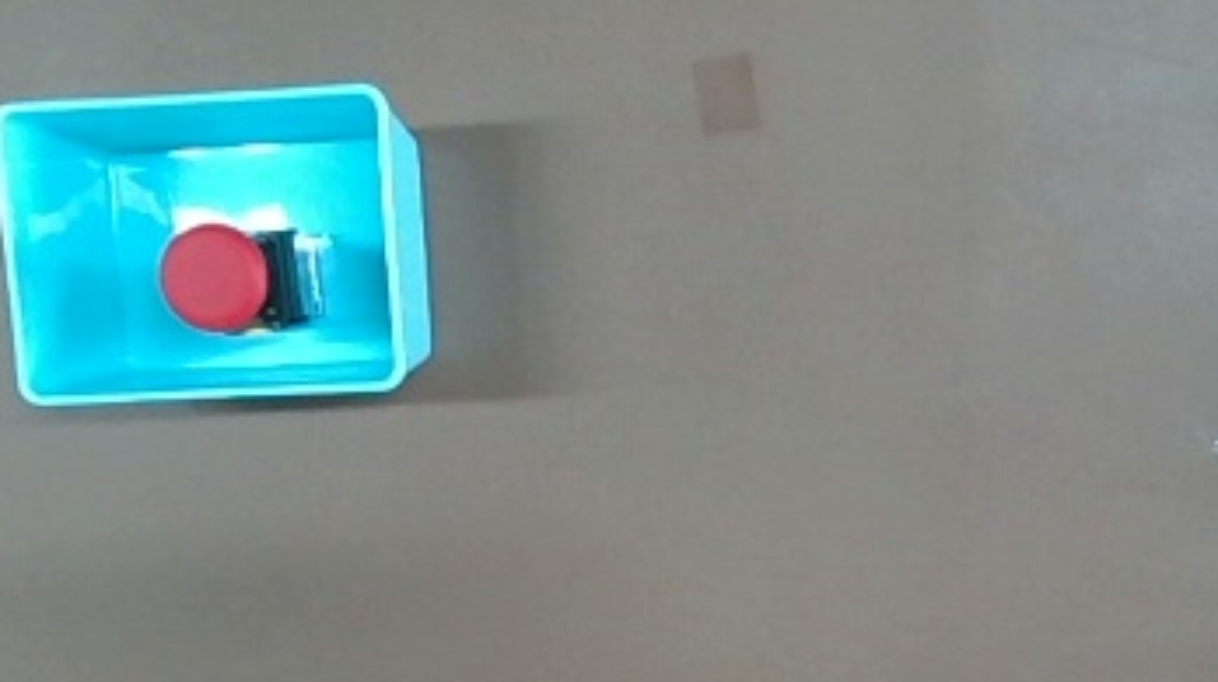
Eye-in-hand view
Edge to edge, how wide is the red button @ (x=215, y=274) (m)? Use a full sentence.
To grasp the red button @ (x=215, y=274), the gripper must open about 0.038 m.
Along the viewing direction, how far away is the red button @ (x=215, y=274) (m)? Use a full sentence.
In camera coordinates, the red button @ (x=215, y=274) has a depth of 0.479 m.
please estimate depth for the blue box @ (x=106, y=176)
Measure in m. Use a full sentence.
The image puts the blue box @ (x=106, y=176) at a depth of 0.542 m.
